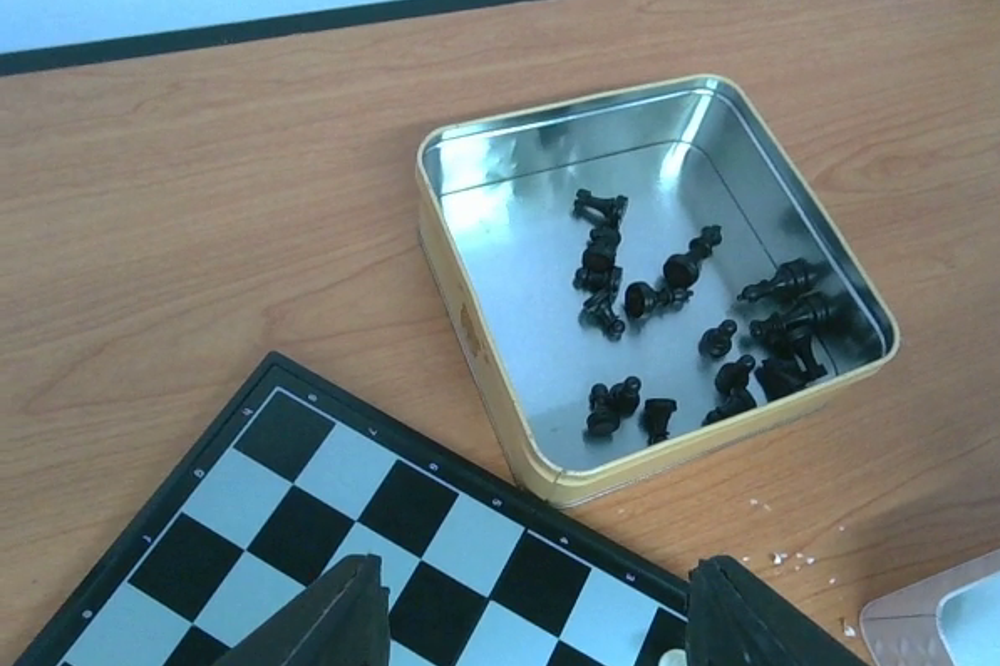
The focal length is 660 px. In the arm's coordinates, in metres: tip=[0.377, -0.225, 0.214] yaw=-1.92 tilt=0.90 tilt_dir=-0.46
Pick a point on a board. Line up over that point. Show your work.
Board: pixel (533, 630)
Where the gripper would land: (476, 654)
Error right in the picture ≈ 0.023 m
Error up in the picture ≈ 0.009 m
Picture right, in the arm's axes = (cos(yaw), sin(yaw)) = (cos(-1.92), sin(-1.92)) = (-0.342, -0.940)
Picture up, in the arm's axes = (-sin(yaw), cos(yaw)) = (0.940, -0.342)
Move = error right × picture right + error up × picture up = 0.023 × (-0.342, -0.940) + 0.009 × (0.940, -0.342) = (0.001, -0.025) m
Goal = tip + move = (0.377, -0.225) + (0.001, -0.025) = (0.378, -0.250) m
Distance to move = √(0.001² + (-0.025)²) = 0.025 m
Lined up already (within 0.02 m)? 0.025 ≥ 0.02, so no
